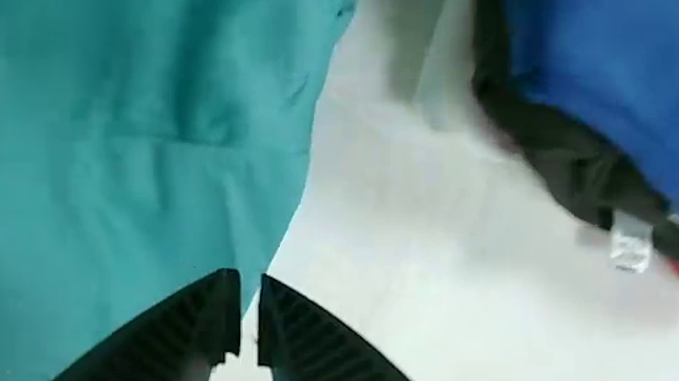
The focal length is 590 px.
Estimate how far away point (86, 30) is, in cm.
20.8
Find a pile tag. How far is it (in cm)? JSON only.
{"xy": [629, 246], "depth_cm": 21.1}
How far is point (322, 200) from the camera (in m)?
0.225
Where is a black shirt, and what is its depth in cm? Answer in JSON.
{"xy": [568, 159], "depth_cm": 16.7}
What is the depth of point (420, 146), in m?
0.227
